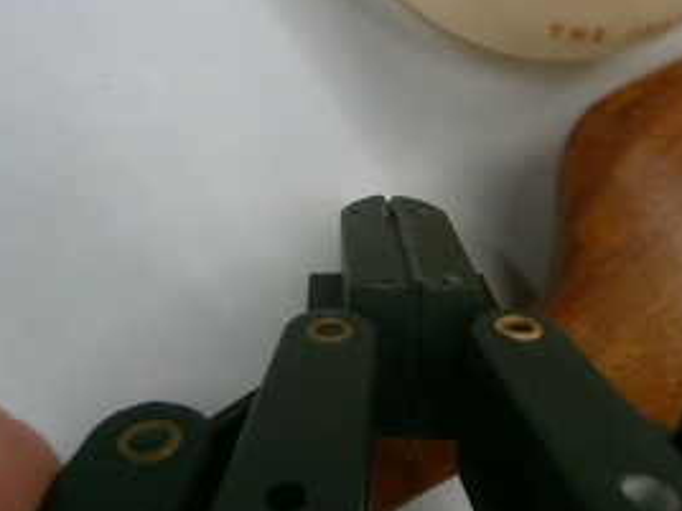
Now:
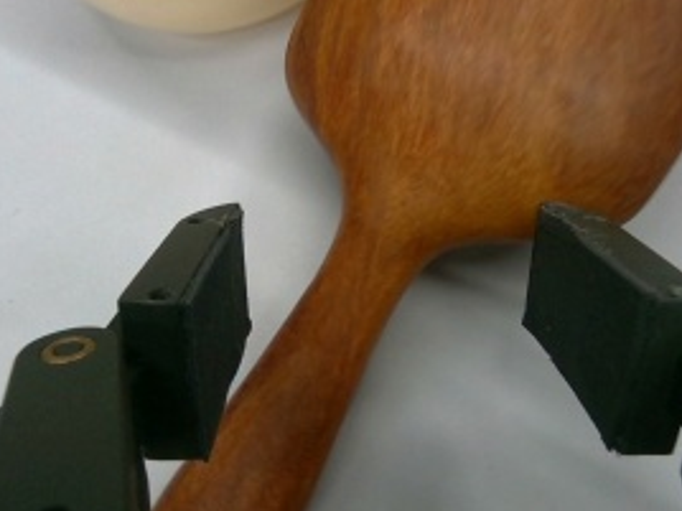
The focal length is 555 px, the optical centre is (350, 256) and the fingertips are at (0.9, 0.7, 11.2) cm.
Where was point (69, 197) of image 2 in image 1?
[181, 109]
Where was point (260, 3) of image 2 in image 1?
[538, 44]
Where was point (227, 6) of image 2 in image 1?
[507, 28]
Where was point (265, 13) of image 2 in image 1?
[527, 54]
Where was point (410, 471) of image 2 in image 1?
out of view
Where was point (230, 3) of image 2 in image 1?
[512, 28]
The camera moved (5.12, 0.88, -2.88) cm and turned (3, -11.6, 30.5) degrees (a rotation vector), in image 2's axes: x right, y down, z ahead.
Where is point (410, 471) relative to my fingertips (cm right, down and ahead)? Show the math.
Match in image 1: out of view, so can't triangulate
Depth: about 12.4 cm
Right of the camera = (x - centre x) * depth / focal length = (410 - 350) * 12.4 / 555 = 1.3 cm
Down from the camera = (y - centre y) * depth / focal length = (471 - 256) * 12.4 / 555 = 4.8 cm
Offset = (right, down, depth) - fingertips = (1.3, 4.8, 12.4) - (0.9, 0.7, 11.2) = (0.4, 4.1, 1.2) cm
Would closing now pinch that exact spot? no
